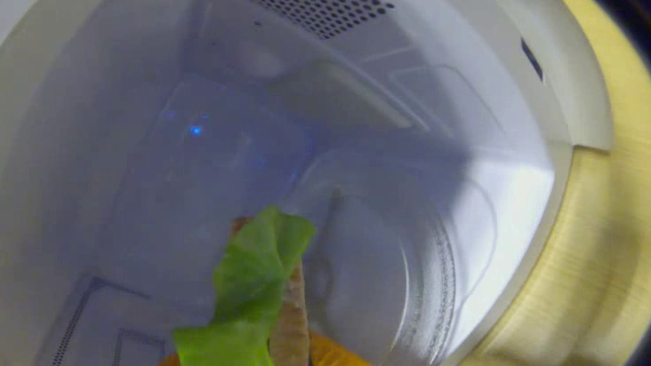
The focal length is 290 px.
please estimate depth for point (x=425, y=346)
12.0 cm or so.
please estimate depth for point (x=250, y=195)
28.5 cm or so.
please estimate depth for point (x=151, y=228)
23.7 cm or so.
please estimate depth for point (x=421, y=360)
11.7 cm or so.
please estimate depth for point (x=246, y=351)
7.8 cm or so.
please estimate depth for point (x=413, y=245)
16.6 cm or so.
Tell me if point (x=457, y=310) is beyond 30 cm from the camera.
No
